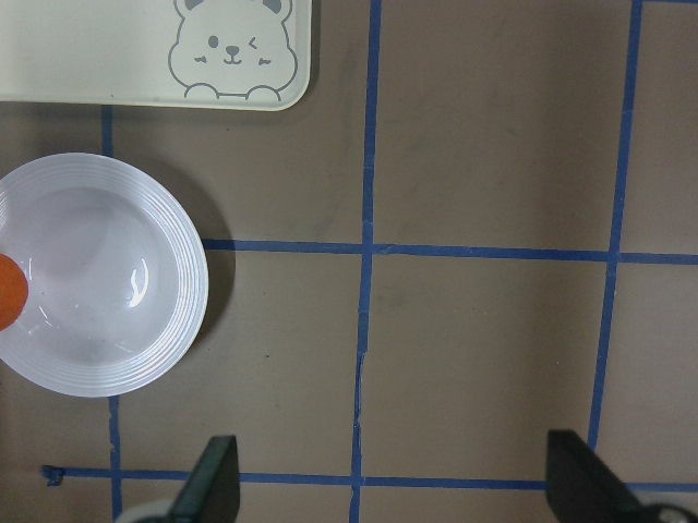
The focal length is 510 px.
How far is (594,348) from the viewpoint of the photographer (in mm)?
500

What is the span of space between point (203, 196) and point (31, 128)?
170 mm

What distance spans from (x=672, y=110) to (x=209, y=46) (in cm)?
42.9

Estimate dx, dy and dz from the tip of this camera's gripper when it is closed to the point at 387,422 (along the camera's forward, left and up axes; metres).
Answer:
(0.349, -0.025, -0.104)

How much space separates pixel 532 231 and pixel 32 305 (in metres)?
0.48

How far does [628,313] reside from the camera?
495 mm

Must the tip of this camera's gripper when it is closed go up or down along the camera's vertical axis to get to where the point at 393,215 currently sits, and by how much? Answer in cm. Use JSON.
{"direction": "up", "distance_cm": 10.2}

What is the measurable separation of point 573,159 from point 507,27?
0.441ft

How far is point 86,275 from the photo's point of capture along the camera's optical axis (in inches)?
18.92

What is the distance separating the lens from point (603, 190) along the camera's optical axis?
47.8cm

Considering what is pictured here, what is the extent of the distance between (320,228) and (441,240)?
4.56 inches

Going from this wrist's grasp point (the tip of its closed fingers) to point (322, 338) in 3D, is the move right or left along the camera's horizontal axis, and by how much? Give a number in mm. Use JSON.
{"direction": "left", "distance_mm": 40}

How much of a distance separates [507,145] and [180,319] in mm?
342

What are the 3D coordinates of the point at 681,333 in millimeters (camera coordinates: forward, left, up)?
(498, -325, -71)

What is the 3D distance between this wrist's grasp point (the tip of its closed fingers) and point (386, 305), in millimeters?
333

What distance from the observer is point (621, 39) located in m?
0.46

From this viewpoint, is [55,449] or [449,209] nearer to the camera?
[449,209]

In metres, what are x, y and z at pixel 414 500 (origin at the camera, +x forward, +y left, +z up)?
(0.521, -0.065, -0.246)

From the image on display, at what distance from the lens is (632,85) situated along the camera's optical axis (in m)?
0.47

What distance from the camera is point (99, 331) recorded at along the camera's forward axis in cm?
48.5

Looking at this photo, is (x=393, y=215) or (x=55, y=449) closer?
(x=393, y=215)

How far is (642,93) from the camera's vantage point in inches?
18.34

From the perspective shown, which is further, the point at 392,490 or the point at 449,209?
the point at 392,490

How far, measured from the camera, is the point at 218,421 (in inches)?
19.98

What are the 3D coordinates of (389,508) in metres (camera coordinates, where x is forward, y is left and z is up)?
(0.522, -0.040, -0.254)
